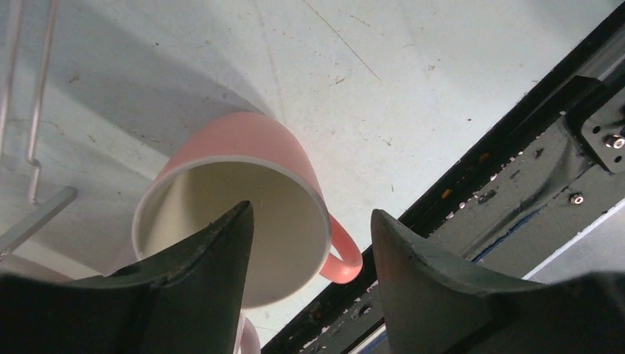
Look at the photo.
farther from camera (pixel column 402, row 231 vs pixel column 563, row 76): pixel column 563, row 76
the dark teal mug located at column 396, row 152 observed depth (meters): Not in this picture.
